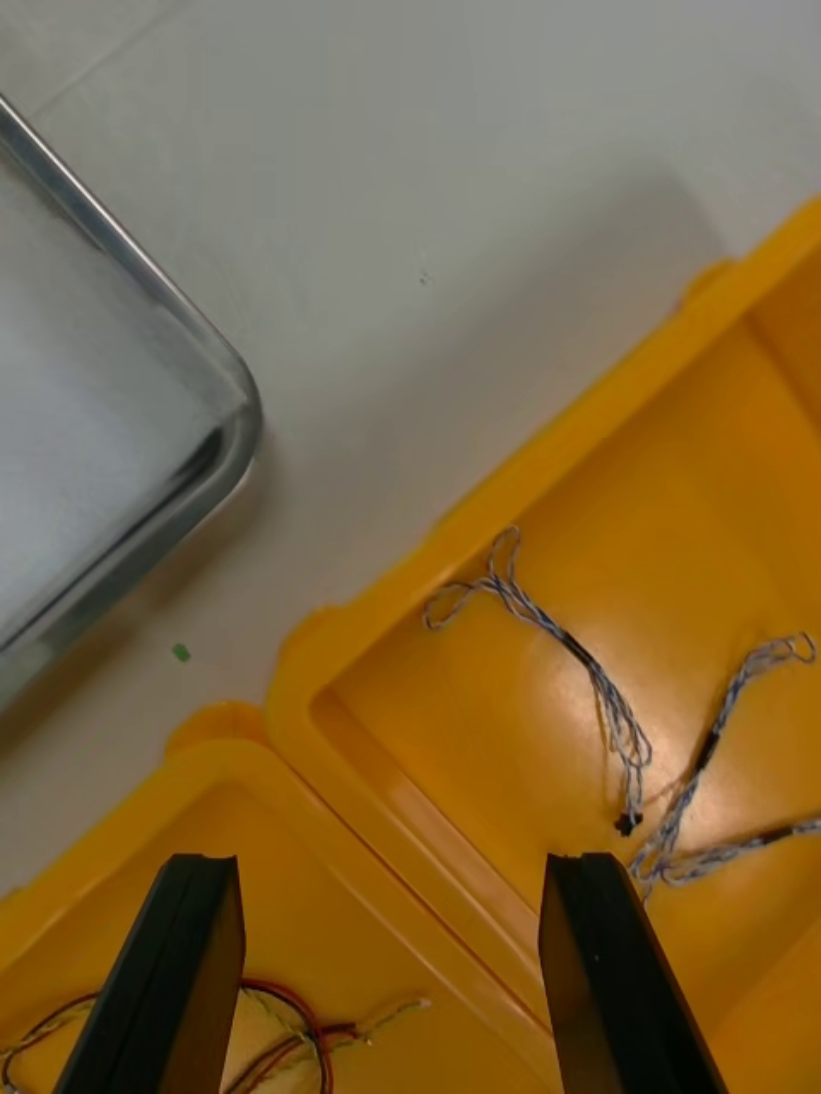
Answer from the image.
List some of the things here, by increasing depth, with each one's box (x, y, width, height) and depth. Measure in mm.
1. silver metal tray: [0, 97, 262, 612]; 267 mm
2. small green scrap: [171, 643, 21, 20]; 285 mm
3. yellow plastic bin: [0, 704, 559, 390]; 305 mm
4. red and black wire: [0, 978, 361, 116]; 305 mm
5. yellow plastic bin: [267, 202, 554, 889]; 325 mm
6. gray twisted cable: [424, 526, 228, 310]; 328 mm
7. gray twisted cable: [659, 815, 162, 72]; 341 mm

